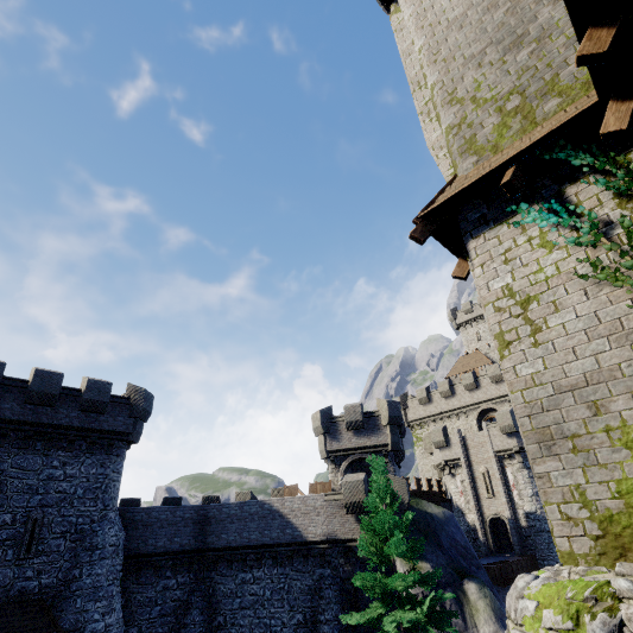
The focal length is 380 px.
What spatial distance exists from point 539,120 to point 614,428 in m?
5.14

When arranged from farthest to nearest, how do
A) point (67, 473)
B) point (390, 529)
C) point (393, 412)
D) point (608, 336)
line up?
1. point (393, 412)
2. point (67, 473)
3. point (390, 529)
4. point (608, 336)

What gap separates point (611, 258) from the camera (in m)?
5.13

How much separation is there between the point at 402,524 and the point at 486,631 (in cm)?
800

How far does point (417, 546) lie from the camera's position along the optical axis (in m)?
17.0

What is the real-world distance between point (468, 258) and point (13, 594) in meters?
23.3

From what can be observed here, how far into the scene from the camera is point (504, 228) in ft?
21.1

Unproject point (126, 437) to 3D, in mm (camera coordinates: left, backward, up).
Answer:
(11218, -22219, -7249)

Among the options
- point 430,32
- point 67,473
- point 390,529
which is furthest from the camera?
point 67,473

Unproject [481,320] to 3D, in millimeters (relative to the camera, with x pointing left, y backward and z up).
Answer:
(-25046, -57293, -753)

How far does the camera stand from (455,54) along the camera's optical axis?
28.5ft

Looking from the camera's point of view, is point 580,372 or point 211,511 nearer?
point 580,372

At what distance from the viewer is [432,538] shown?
2261cm

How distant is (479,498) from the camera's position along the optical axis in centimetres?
3433

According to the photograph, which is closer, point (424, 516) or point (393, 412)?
point (424, 516)

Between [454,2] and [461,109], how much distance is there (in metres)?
3.33

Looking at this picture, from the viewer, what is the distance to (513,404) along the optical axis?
593 centimetres

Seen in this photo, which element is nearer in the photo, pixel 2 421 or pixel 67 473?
pixel 2 421

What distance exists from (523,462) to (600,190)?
34189 mm

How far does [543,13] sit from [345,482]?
21.9 meters

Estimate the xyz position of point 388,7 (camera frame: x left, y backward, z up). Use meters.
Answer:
(-2.51, -13.69, 10.55)

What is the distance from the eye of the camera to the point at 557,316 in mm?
5363

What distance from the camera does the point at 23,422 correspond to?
62.7 ft
